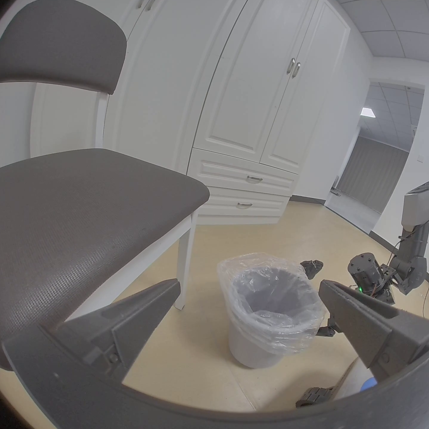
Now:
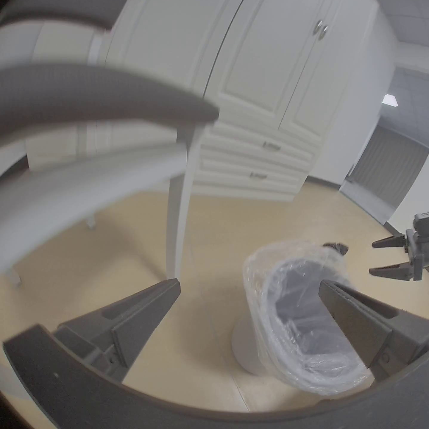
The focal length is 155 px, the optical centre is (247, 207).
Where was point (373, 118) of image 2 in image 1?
[352, 132]
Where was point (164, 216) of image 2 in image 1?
hidden
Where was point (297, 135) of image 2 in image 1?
[276, 166]
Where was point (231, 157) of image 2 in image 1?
[220, 191]
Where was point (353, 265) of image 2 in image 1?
[336, 276]
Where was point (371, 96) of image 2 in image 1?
[348, 115]
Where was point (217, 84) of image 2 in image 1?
[204, 132]
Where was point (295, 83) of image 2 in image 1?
[272, 122]
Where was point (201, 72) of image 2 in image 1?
[190, 122]
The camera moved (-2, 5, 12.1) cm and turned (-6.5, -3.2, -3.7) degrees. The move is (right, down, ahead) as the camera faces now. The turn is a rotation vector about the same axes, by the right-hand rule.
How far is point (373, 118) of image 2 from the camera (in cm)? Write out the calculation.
Match in image 1: (352, 132)
Lens distortion: too large to triangulate
Depth ≈ 174.1 cm
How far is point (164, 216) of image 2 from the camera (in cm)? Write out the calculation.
Match in image 1: hidden, so can't triangulate
Depth ≈ 58.2 cm
